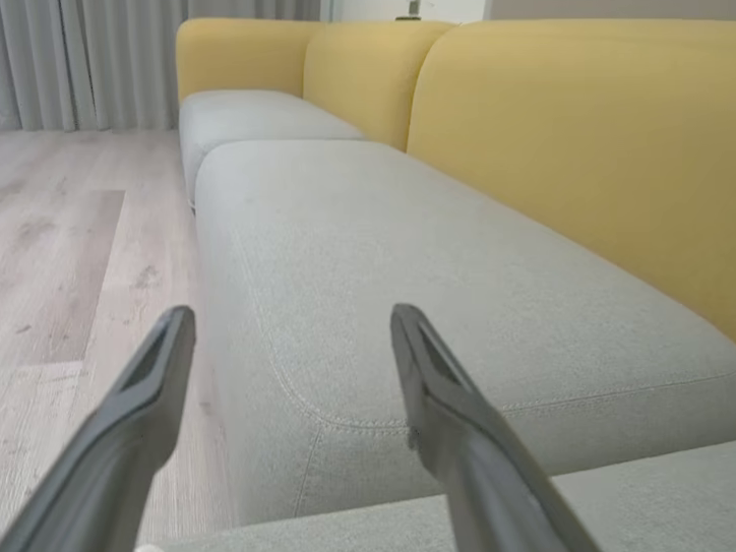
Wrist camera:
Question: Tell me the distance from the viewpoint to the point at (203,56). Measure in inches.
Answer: The camera is 92.1 in from the point at (203,56).

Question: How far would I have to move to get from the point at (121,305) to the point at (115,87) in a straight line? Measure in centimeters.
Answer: approx 239.0 cm

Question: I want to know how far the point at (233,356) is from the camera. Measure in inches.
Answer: That's 23.3 in.

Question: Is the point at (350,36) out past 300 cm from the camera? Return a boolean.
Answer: False

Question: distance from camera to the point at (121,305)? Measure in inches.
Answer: I'd estimate 45.4 in.

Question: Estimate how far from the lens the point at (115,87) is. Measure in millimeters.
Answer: I'd estimate 2936 mm.

